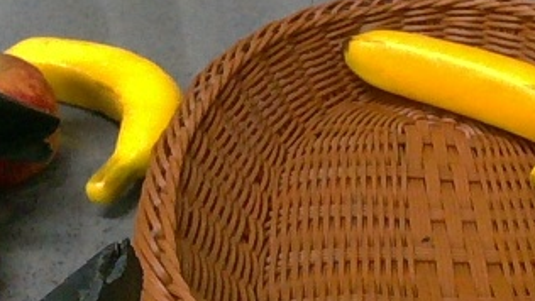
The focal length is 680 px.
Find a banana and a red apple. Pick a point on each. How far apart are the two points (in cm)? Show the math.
Banana: at (508, 93), depth ≈ 36.8 cm
Red apple: at (7, 73), depth ≈ 36.1 cm
Offset across the image ≈ 27.1 cm
Depth offset = 36.8 - 36.1 = 0.7 cm
Distance = √(offset across the image² + depth offset²) = √(27.1² + 0.7²) = 27.1 cm
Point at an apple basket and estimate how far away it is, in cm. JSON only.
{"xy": [346, 239], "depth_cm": 31.9}
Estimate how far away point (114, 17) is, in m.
0.580
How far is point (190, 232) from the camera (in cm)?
26.6
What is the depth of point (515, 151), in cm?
37.9
